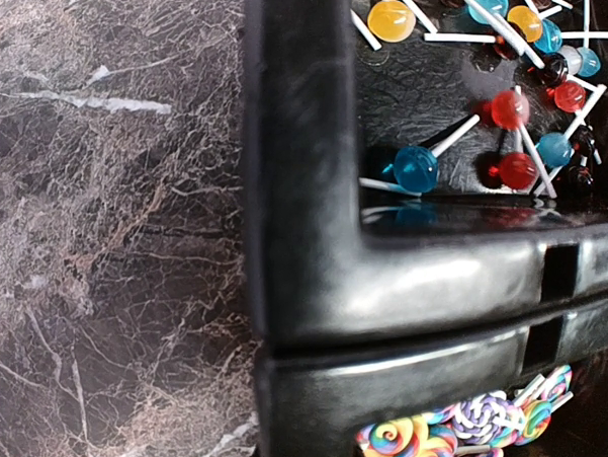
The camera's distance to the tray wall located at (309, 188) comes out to four centimetres.
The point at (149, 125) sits thirteen centimetres from the camera.
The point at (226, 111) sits fourteen centimetres from the camera.
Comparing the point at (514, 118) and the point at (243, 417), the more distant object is the point at (243, 417).
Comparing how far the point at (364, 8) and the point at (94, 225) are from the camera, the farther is the point at (94, 225).
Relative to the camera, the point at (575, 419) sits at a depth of twelve centimetres.
